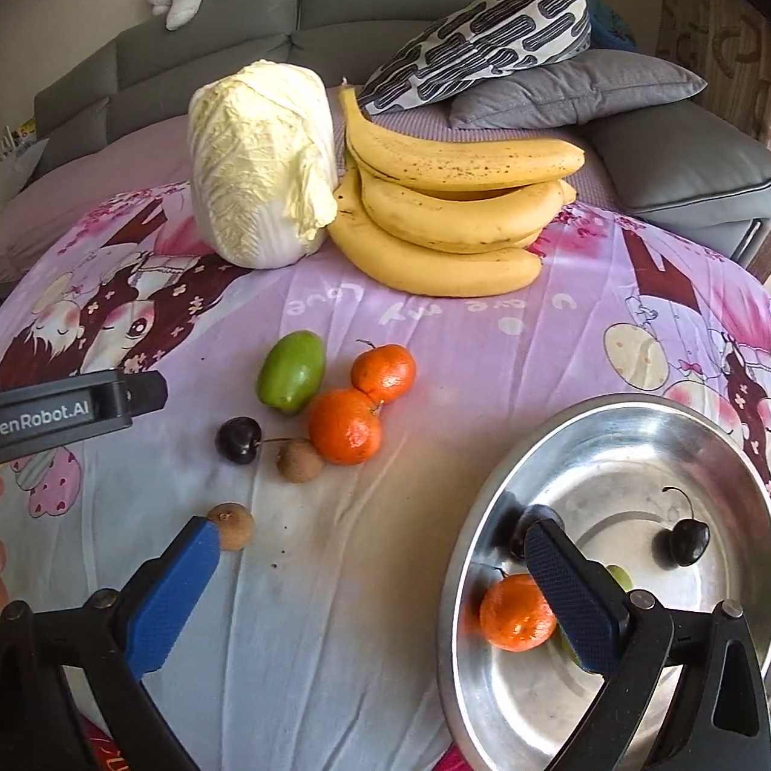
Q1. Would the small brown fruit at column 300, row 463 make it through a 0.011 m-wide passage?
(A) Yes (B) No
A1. (B)

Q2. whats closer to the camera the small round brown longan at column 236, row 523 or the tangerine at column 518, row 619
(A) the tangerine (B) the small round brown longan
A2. (A)

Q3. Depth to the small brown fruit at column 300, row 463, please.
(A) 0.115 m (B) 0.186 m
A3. (B)

